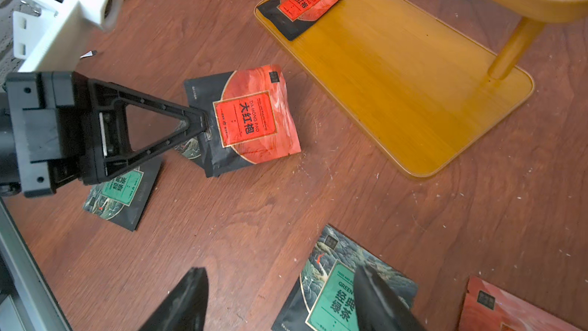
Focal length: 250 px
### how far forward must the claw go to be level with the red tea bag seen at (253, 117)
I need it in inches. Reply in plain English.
That'd be 6.2in.

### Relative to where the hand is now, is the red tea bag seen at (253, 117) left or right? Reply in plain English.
For the red tea bag seen at (253, 117), it's left.

